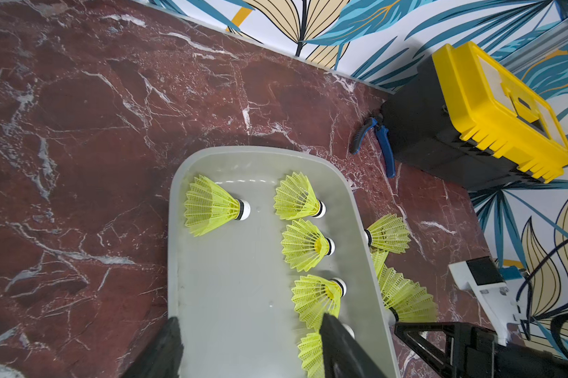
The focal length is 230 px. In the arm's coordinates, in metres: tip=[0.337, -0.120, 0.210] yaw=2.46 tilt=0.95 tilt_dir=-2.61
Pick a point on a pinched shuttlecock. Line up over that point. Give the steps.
Pinched shuttlecock: pixel (306, 245)
Where the gripper would land: (171, 308)
Gap right in the picture ≈ 0.163 m
Gap up in the picture ≈ 0.072 m
Picture right, in the arm's axes = (cos(yaw), sin(yaw)) = (cos(2.46), sin(2.46)) = (-0.777, 0.630)
Picture up, in the arm's axes = (-sin(yaw), cos(yaw)) = (-0.630, -0.777)
Move = gap right · picture right + gap up · picture up = 0.163 · (-0.777, 0.630) + 0.072 · (-0.630, -0.777) = (-0.172, 0.047) m
Target = tip + move = (0.337, -0.120) + (-0.172, 0.047) = (0.165, -0.073) m
Length of the move = √((-0.172)² + 0.047²) = 0.178 m
Lined up before the move (within 0.02 m)? 0.178 ≥ 0.02, so no
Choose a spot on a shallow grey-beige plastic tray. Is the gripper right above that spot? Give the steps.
Shallow grey-beige plastic tray: pixel (232, 277)
Where the gripper would land: (171, 308)
Gap right in the picture ≈ 0.067 m
Gap up in the picture ≈ 0.032 m
Picture right, in the arm's axes = (cos(yaw), sin(yaw)) = (cos(2.46), sin(2.46)) = (-0.777, 0.630)
Picture up, in the arm's axes = (-sin(yaw), cos(yaw)) = (-0.630, -0.777)
Move = gap right · picture right + gap up · picture up = 0.067 · (-0.777, 0.630) + 0.032 · (-0.630, -0.777) = (-0.072, 0.017) m
Target = tip + move = (0.337, -0.120) + (-0.072, 0.017) = (0.265, -0.103) m
Length of the move = √((-0.072)² + 0.017²) = 0.074 m
Lined up (within 0.02 m)? 0.074 ≥ 0.02, so no
